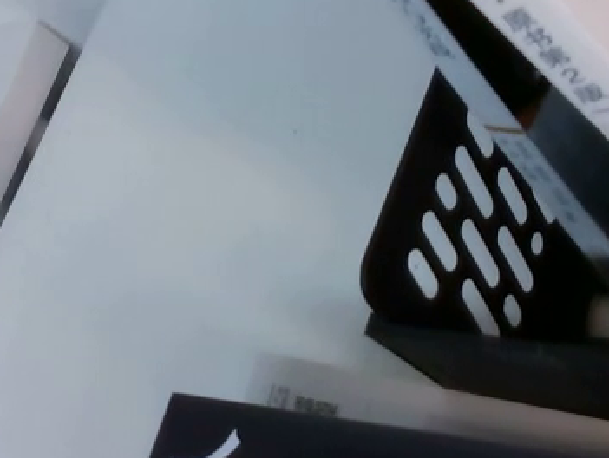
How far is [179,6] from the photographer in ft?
2.14

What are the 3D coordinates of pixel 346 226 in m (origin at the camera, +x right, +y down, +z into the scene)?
(0.018, -0.001, 0.462)

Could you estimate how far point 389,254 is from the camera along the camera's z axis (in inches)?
12.74

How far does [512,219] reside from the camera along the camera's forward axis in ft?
1.18

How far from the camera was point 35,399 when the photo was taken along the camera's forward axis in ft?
1.80

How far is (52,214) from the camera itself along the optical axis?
63.3 cm

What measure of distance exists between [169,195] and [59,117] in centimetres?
16.2

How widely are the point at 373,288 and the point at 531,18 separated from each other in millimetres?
120

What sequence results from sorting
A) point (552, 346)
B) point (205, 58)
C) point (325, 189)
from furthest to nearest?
point (205, 58), point (325, 189), point (552, 346)

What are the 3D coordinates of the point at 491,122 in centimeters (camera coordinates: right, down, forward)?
(4.8, -2.7, 28.1)

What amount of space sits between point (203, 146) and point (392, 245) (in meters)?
0.26

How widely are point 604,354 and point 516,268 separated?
0.10m

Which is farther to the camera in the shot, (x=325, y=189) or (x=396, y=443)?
(x=325, y=189)

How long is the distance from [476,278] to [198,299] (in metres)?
0.19

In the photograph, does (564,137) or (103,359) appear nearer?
(564,137)

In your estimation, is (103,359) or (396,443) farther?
(103,359)

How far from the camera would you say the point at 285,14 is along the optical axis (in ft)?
1.88

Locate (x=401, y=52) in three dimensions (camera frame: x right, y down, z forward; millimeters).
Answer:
(44, -80, 494)

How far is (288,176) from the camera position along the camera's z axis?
505 millimetres

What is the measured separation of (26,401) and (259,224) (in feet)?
0.55

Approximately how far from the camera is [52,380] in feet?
1.80

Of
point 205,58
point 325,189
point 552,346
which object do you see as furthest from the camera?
point 205,58

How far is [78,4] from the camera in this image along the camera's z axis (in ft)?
2.45
